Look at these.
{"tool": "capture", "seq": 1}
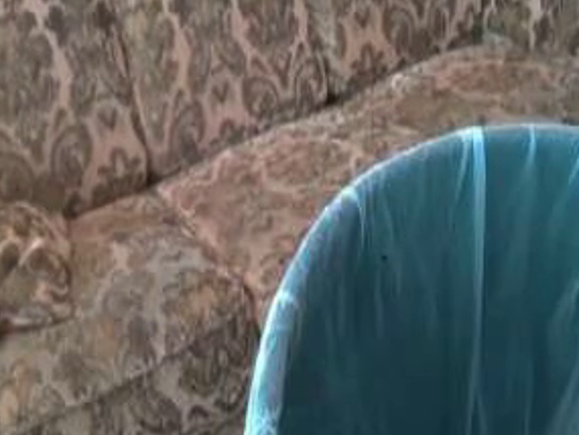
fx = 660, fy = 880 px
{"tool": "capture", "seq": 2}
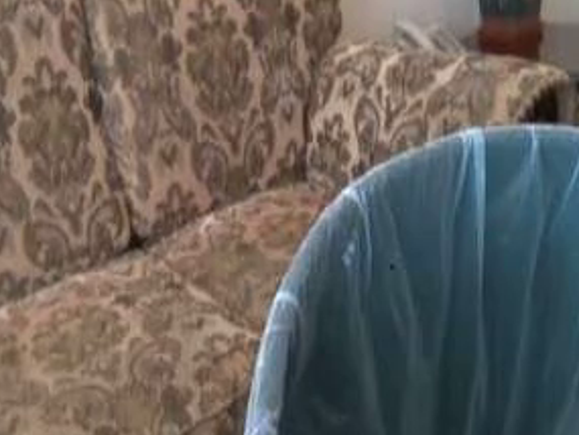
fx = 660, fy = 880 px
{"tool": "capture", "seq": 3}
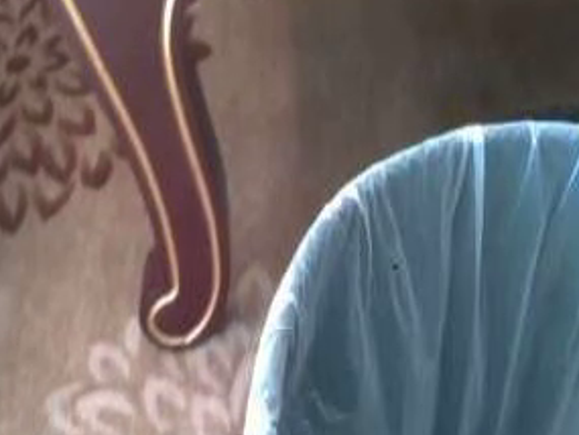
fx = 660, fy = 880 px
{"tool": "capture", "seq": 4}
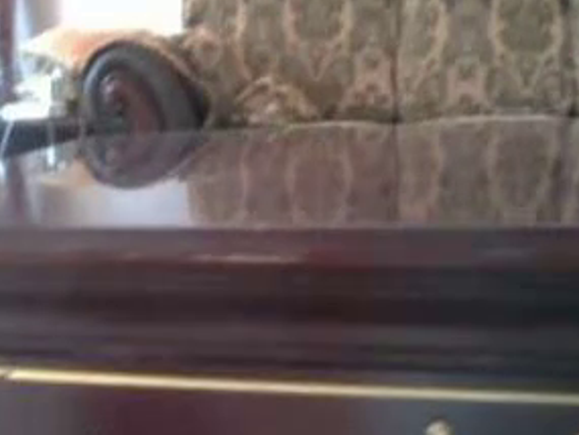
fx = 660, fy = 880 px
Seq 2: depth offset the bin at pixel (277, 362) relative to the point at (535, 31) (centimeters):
-239
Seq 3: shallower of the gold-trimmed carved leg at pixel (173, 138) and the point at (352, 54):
gold-trimmed carved leg at pixel (173, 138)
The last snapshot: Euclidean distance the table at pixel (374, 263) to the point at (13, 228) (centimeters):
30
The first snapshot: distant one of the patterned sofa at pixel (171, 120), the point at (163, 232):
patterned sofa at pixel (171, 120)
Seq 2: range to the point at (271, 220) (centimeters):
162
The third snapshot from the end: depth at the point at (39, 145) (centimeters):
148
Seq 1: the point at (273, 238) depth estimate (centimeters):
131
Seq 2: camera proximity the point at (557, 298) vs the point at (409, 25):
point at (557, 298)
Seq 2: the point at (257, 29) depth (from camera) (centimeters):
178
